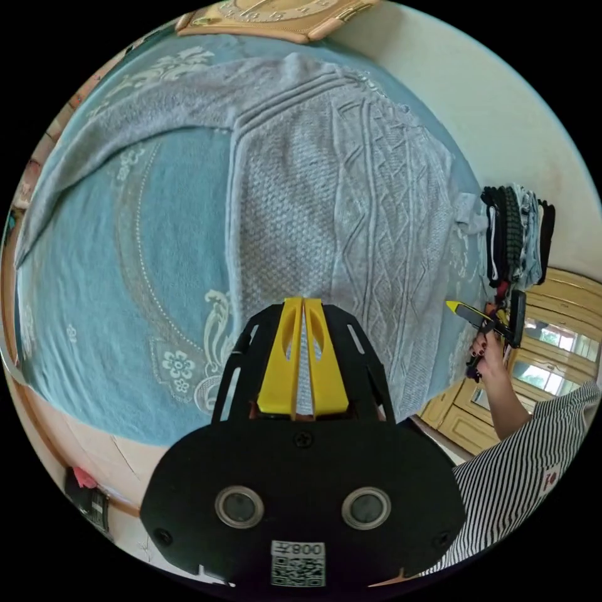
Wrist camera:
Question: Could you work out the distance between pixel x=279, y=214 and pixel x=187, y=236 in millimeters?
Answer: 119 millimeters

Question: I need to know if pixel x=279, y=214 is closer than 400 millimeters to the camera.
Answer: yes

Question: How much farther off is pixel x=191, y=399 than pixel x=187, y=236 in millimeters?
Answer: 44 millimeters

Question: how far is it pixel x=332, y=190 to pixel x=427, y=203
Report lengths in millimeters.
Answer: 293 millimeters

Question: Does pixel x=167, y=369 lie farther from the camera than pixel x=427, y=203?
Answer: no

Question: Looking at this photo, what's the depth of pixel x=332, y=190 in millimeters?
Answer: 225 millimeters

